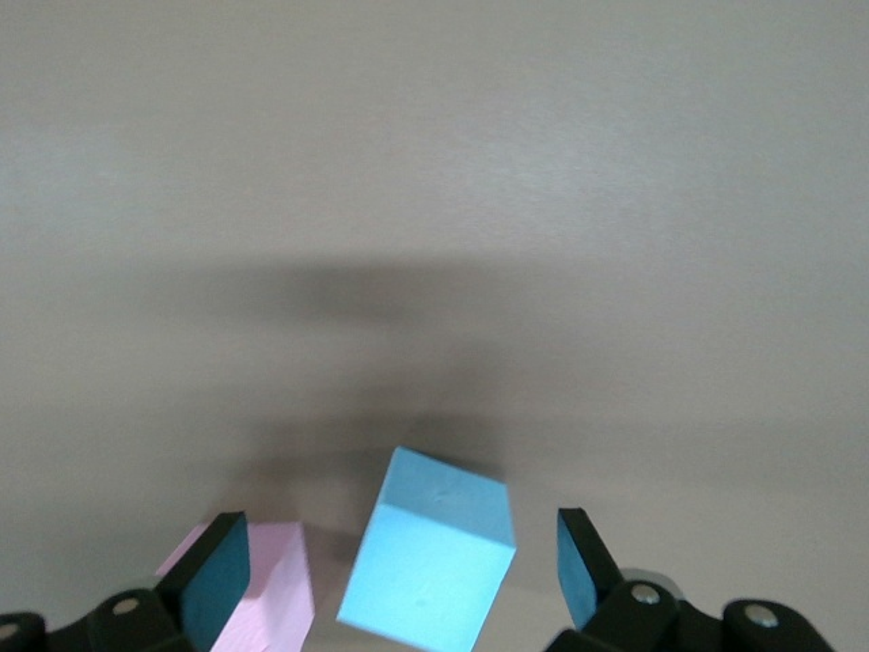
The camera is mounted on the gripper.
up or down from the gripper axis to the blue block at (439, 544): Down
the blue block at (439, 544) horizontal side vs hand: Right
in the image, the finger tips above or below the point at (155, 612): Above
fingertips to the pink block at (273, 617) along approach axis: 7.3 centimetres
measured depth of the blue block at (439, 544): 22.3 centimetres
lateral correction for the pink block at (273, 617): Left by 6.6 centimetres
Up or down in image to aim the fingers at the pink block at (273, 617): Down
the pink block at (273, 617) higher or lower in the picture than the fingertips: Lower
